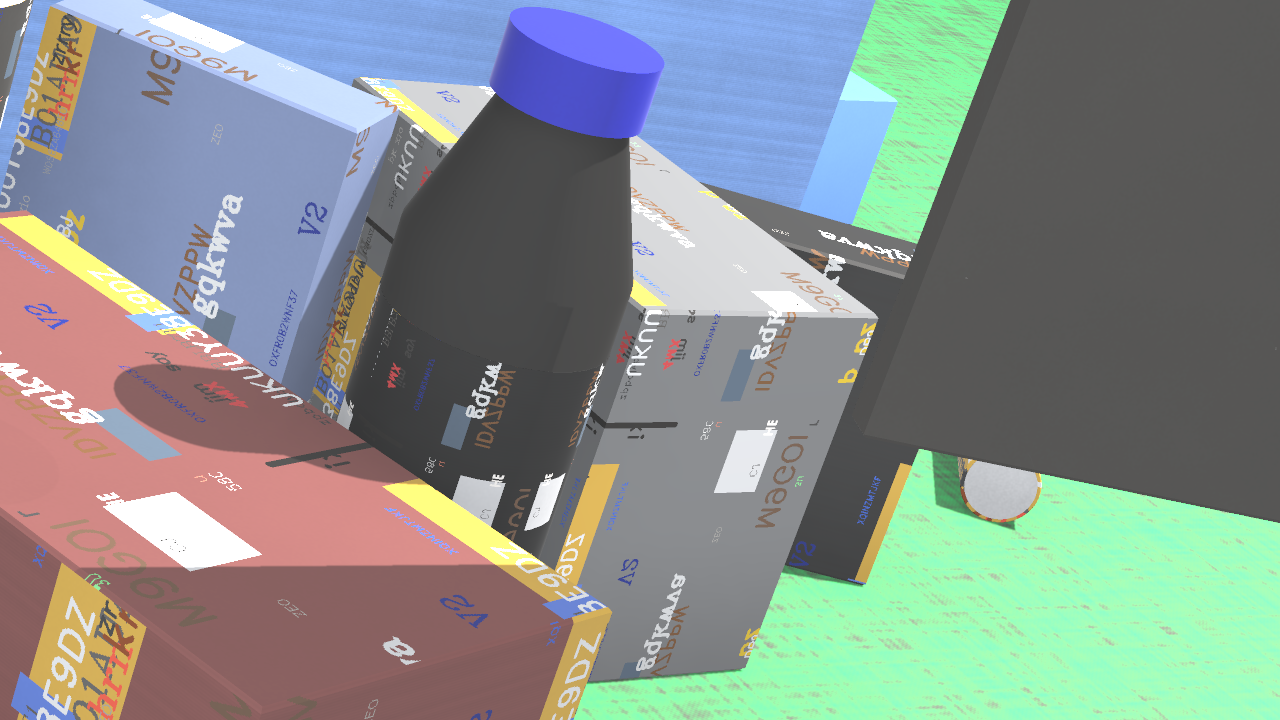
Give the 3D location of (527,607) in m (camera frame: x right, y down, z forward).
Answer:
(-0.020, 0.043, 0.540)

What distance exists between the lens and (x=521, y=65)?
561mm

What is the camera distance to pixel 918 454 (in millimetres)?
831

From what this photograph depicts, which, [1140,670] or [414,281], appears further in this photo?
[1140,670]

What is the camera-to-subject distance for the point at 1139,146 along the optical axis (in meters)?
0.561

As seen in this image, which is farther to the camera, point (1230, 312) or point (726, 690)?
point (726, 690)

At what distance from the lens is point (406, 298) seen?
0.574 metres

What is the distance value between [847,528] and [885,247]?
68 millimetres

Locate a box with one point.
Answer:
(202,173)

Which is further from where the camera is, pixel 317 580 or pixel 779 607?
pixel 779 607

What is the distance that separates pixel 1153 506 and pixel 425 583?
0.363 meters

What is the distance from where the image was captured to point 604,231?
0.570 m

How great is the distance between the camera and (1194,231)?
0.571 meters

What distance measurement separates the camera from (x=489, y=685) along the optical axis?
20.85 inches

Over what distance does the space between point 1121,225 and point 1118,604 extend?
233 millimetres

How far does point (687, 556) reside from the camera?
0.650 meters

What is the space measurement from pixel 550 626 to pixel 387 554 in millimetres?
31

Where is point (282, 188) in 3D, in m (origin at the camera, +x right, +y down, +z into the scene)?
(-0.075, -0.036, 0.650)
